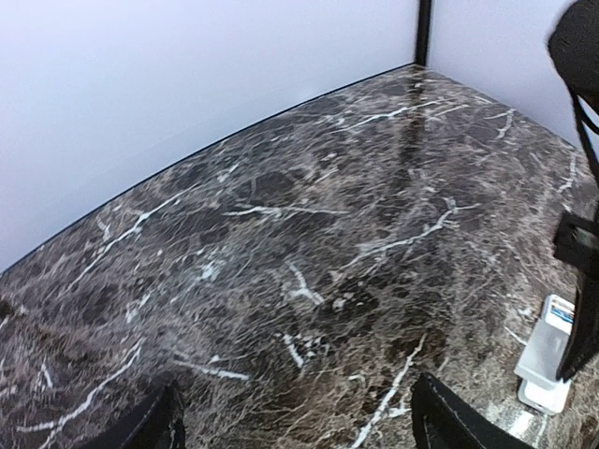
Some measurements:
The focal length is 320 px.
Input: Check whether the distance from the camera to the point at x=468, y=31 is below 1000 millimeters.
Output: Yes.
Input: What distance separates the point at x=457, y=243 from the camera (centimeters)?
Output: 36.7
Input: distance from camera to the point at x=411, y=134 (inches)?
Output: 20.7
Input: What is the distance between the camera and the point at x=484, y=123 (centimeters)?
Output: 53.7
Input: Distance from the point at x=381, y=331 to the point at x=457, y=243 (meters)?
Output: 0.155
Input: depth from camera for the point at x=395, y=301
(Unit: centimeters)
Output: 33.0
